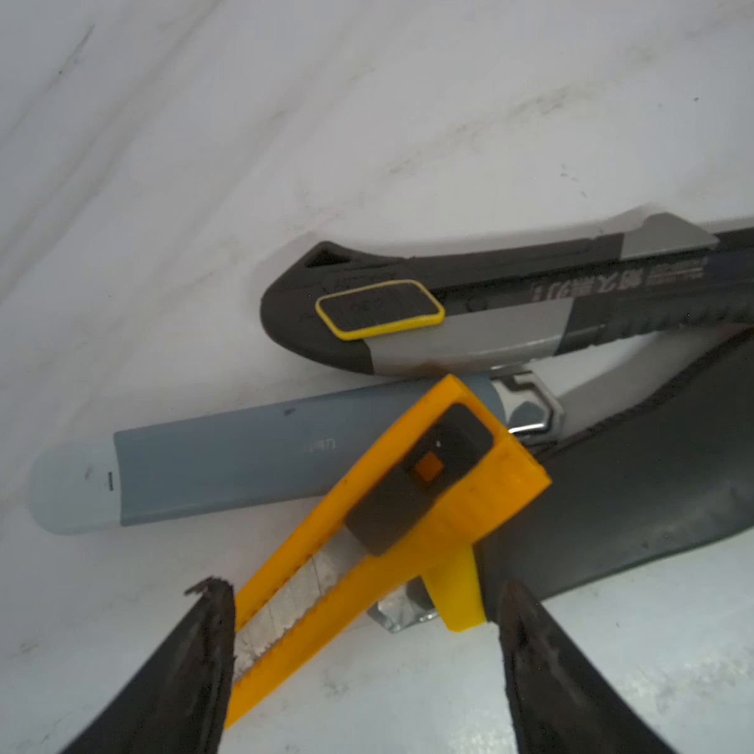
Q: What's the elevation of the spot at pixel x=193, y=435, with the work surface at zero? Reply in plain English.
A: It's 1.5 cm up.
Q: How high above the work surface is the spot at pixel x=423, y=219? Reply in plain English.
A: Its height is 0.0 cm.
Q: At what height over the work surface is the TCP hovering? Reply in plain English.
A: The tips are 3.6 cm up.
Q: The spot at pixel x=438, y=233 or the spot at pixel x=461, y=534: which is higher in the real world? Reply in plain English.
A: The spot at pixel x=461, y=534 is higher.
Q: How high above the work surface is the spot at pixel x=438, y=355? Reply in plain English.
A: Its height is 1.6 cm.
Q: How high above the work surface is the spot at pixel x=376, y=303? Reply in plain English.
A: It's 2.1 cm up.
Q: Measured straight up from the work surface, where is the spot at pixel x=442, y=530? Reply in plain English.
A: It's 2.4 cm up.
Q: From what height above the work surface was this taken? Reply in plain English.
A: The camera is at 13.4 cm.
